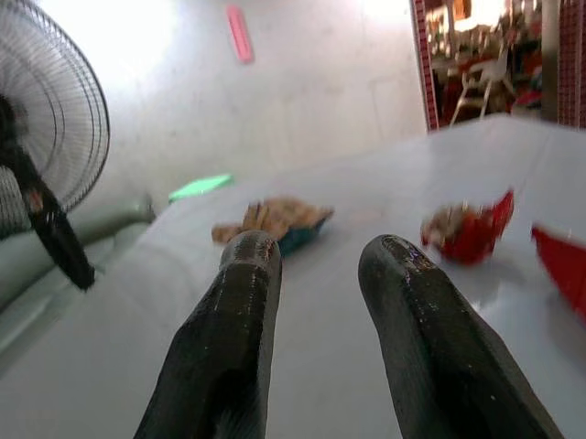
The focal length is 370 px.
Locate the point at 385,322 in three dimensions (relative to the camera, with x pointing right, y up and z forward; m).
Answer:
(0.021, -0.024, 0.087)

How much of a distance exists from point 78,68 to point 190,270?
1.488ft

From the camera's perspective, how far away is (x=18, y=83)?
67.1 cm

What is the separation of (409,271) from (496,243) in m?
0.317

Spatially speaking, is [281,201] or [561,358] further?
[281,201]

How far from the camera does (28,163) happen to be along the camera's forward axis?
0.737 m

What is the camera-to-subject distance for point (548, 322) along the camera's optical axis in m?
0.240

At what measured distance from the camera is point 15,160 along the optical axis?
71.3 centimetres

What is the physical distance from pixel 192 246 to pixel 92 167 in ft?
1.004

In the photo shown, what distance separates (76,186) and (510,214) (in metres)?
0.738

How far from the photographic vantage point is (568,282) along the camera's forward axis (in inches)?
9.48

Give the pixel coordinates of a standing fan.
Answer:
(40, 155)

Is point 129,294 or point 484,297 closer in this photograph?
point 484,297

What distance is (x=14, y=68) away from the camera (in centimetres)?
64.9

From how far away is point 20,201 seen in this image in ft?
2.444

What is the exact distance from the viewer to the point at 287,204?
1.625 ft

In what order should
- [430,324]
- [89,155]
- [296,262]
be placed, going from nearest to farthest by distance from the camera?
[430,324] < [296,262] < [89,155]

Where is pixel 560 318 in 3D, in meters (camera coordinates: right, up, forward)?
(0.172, -0.066, 0.241)
